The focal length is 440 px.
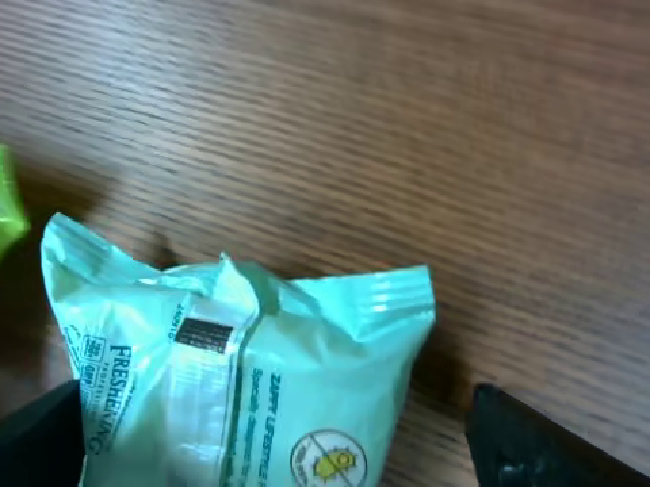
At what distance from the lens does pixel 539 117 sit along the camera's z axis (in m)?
0.10

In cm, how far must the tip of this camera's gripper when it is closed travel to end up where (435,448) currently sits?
3.9

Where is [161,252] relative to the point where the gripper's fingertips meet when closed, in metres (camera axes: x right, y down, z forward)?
(-0.031, -0.032, 0.013)

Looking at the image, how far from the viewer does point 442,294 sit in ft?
0.33

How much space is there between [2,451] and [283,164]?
0.248 feet

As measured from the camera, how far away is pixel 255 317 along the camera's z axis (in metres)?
0.08

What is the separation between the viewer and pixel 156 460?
2.90 inches

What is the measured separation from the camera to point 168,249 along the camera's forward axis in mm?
107

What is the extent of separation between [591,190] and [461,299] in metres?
0.03

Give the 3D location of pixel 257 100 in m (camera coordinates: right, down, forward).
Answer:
(-0.016, -0.033, 0.102)

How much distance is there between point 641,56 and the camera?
93 millimetres

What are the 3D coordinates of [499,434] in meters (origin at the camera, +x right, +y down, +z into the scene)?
(0.032, 0.036, 0.086)

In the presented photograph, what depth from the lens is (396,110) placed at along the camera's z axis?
0.324 ft

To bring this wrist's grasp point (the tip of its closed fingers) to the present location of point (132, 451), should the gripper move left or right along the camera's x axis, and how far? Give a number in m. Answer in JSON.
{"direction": "left", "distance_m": 0.024}

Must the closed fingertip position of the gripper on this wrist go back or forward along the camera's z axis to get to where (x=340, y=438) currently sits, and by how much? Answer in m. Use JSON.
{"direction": "back", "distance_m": 0.022}

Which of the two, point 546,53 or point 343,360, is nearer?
point 343,360

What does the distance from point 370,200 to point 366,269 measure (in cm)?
1.6

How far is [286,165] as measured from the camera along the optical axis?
0.10 m

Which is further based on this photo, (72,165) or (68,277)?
(72,165)

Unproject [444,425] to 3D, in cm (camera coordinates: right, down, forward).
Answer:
(2.7, 4.2, 10.3)

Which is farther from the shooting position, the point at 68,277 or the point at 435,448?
the point at 435,448

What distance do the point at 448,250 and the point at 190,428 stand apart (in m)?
0.06

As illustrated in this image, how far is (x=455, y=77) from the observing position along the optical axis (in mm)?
97

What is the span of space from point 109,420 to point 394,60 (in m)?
0.09
